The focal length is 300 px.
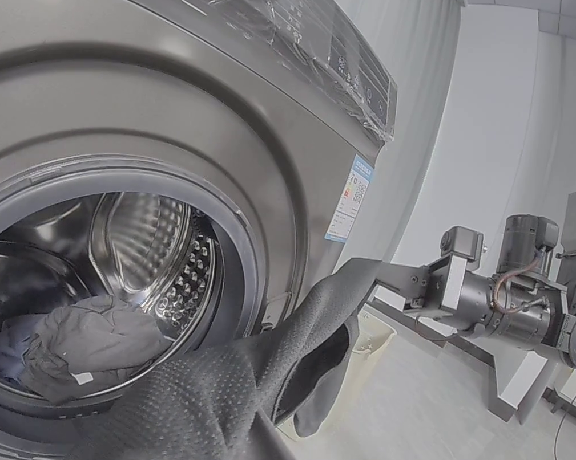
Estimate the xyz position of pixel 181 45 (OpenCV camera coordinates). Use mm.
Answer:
(-62, -118, 159)

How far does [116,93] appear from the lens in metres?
0.15

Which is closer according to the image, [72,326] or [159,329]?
[72,326]

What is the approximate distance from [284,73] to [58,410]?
0.42 meters

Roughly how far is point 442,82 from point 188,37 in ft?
8.39

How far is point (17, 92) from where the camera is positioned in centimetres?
10.6

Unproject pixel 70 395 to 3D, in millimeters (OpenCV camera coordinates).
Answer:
(-243, 201, 255)

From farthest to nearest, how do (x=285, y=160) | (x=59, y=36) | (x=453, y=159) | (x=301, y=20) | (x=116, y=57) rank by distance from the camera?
(x=453, y=159) → (x=285, y=160) → (x=301, y=20) → (x=116, y=57) → (x=59, y=36)

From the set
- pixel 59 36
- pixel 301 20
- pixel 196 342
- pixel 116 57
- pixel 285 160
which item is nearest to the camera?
pixel 59 36

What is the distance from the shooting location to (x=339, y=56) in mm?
268

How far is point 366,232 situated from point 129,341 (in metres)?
1.73

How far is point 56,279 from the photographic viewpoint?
1.303 feet

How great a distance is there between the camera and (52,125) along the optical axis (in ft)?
0.42

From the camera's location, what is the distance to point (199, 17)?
6.26 inches

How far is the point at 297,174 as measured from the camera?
29.2cm

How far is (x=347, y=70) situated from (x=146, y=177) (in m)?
0.23

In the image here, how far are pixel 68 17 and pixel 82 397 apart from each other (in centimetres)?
38.3

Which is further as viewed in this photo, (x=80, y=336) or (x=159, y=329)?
(x=159, y=329)

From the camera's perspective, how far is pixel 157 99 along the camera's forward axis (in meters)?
0.17

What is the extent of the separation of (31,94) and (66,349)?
30.7 cm

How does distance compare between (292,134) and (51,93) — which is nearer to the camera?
(51,93)

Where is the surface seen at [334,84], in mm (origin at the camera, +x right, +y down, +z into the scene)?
(50, -139, 273)

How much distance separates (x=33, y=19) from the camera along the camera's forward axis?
0.303 ft
